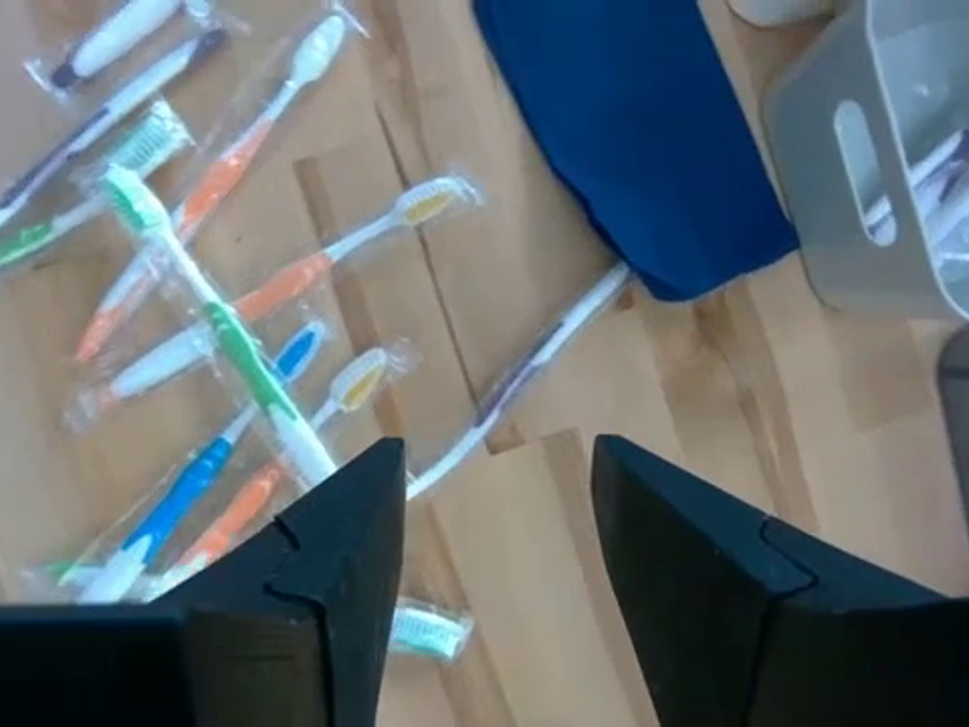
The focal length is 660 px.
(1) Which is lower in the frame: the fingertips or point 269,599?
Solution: Point 269,599.
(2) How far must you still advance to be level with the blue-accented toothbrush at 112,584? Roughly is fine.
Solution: 5 inches.
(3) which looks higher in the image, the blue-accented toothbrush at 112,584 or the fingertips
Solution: The fingertips.
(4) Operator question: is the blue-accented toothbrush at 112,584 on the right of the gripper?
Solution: No.
